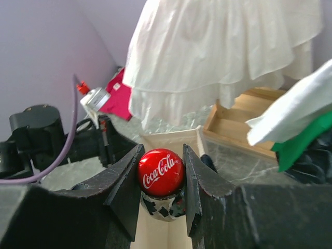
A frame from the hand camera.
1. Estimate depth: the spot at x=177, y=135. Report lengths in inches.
17.9 inches
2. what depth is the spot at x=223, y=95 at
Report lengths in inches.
20.4 inches
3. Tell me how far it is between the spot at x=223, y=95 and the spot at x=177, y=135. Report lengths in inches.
6.5 inches
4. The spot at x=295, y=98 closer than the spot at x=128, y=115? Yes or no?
Yes
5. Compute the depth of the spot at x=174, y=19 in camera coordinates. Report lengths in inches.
13.4 inches
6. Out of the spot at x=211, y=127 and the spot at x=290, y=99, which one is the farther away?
The spot at x=211, y=127
